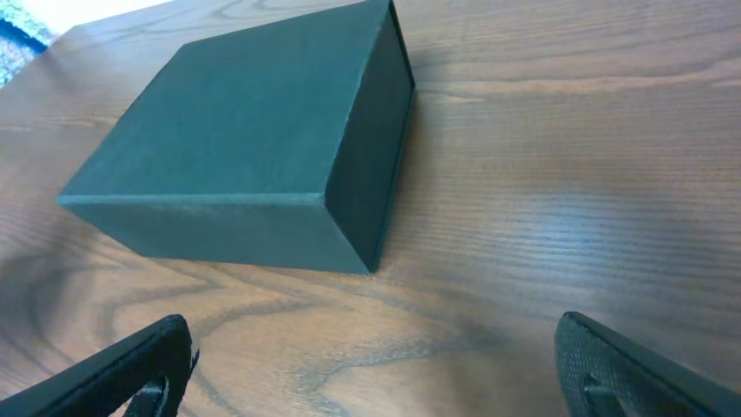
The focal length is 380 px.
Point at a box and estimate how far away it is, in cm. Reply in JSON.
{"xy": [237, 173], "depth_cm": 20.1}
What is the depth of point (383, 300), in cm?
22.5
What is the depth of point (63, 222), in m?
0.39
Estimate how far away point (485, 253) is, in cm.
22.2
